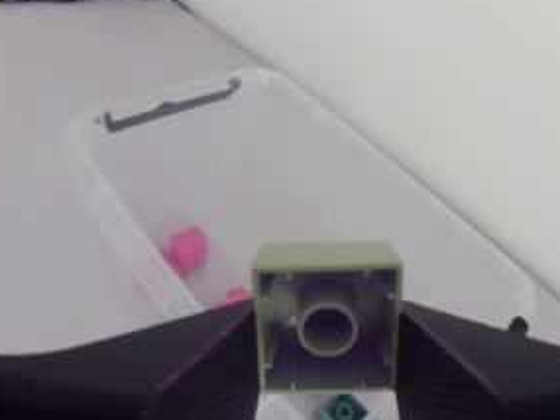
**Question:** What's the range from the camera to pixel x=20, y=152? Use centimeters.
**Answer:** 46.7 cm.

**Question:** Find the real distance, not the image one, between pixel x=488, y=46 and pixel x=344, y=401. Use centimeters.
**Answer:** 42.2 cm.

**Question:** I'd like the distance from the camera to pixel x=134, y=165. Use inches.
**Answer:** 12.9 in.

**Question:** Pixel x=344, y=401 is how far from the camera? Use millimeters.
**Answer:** 342 mm.

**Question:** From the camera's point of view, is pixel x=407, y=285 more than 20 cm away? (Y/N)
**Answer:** Y.

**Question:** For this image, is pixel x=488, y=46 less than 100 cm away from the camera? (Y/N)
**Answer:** Y.

